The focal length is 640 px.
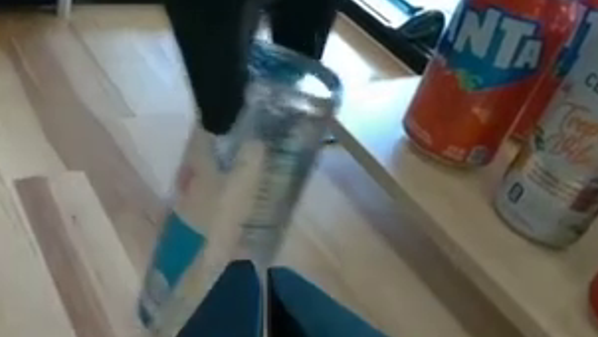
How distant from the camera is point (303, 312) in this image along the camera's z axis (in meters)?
0.085

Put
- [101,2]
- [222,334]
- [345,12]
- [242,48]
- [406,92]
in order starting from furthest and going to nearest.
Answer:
[345,12], [101,2], [406,92], [242,48], [222,334]

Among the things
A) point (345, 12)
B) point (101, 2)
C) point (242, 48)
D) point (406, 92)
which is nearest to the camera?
point (242, 48)

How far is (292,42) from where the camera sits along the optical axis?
286mm

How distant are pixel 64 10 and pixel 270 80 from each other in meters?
0.365

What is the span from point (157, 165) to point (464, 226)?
195mm

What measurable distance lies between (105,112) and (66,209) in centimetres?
10.8

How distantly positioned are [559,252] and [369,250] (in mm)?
109

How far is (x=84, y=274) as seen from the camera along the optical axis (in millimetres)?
330

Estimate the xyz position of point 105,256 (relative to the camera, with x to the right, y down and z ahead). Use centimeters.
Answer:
(-10.6, 4.8, 34.3)

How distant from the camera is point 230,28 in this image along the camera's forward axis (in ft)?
0.724

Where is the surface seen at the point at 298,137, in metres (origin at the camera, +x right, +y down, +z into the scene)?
(-0.001, -0.012, 0.251)

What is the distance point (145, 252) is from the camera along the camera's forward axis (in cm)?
35.6

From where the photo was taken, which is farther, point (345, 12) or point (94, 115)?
point (345, 12)

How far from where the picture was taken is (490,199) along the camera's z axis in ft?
1.385

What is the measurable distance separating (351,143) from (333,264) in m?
0.085

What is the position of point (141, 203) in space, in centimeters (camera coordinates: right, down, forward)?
(-9.7, 2.1, 38.7)

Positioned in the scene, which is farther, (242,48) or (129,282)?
(129,282)

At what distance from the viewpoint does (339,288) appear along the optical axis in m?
0.384

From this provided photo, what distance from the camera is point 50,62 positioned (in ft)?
1.568

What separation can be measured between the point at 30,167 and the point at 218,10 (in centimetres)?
21.7

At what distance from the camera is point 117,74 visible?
49.4 cm
